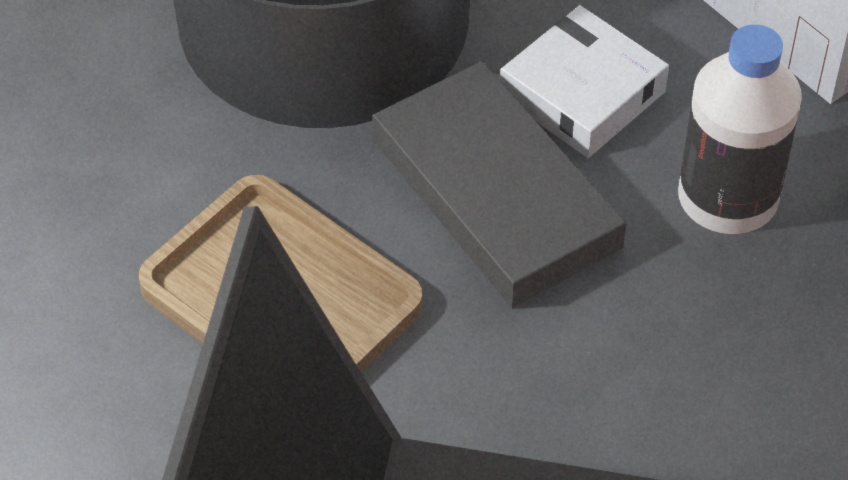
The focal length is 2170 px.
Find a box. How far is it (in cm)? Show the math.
Position in the image: (585, 80)
Endpoints: (536, 120), (630, 39)
Size in pixels = √((630 − 536)² + (120 − 39)²) = 124 px
Real size ≈ 8.2 cm
Distance = focal length × real size ÷ size in pixels = 2170 × 8.2 ÷ 124 = 143.5 cm
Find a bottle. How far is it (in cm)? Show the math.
Position in the image: (740, 134)
Endpoints: (689, 120), (793, 137)
Size in pixels = √((793 − 689)² + (137 − 120)²) = 105 px
Real size ≈ 6.2 cm
Distance = focal length × real size ÷ size in pixels = 2170 × 6.2 ÷ 105 = 128.1 cm
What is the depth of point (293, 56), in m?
1.333
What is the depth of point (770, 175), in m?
1.301
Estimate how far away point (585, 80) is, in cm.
137.8
